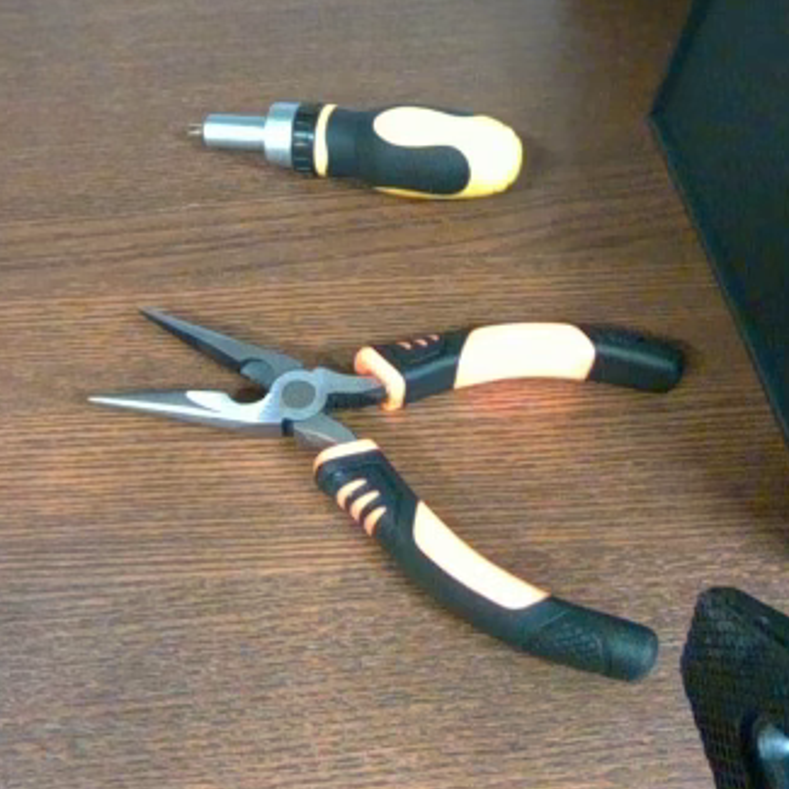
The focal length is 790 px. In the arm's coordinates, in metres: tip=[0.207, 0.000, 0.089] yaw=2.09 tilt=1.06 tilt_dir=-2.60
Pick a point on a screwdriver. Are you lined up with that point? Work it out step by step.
Screwdriver: at (423, 151)
Going straight down, the gripper lands at: (332, 756)
Gap right in the image ≈ 0.031 m
Gap up in the image ≈ 0.170 m
Image right, in the arm's axes = (cos(yaw), sin(yaw)) = (cos(2.09), sin(2.09)) = (-0.496, 0.868)
Image up, in the arm's axes = (-sin(yaw), cos(yaw)) = (-0.868, -0.496)
Move = gap right × image right + gap up × image up = 0.031 × (-0.496, 0.868) + 0.170 × (-0.868, -0.496) = (-0.163, -0.057) m
New position = tip + move = (0.207, 0.000) + (-0.163, -0.057) = (0.044, -0.057) m
Length of the move = √((-0.163)² + (-0.057)²) = 0.173 m
Lined up (within 0.02 m)? 0.173 ≥ 0.02, so no
